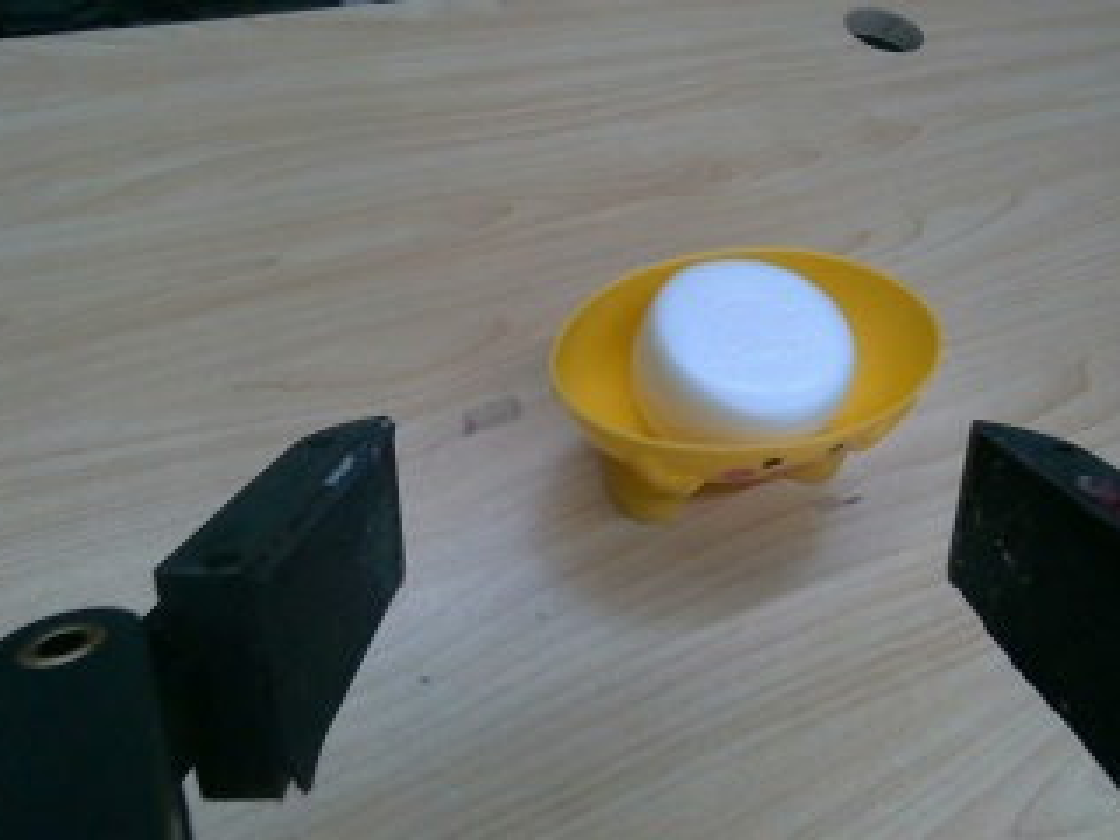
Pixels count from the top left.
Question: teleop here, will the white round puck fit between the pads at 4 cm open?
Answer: No.

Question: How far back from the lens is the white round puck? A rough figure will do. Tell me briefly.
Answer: Roughly 22 cm from the viewpoint.

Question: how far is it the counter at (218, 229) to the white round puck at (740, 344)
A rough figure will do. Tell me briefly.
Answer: 22 cm or so.

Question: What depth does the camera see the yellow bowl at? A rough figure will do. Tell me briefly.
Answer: It's about 25 cm away.

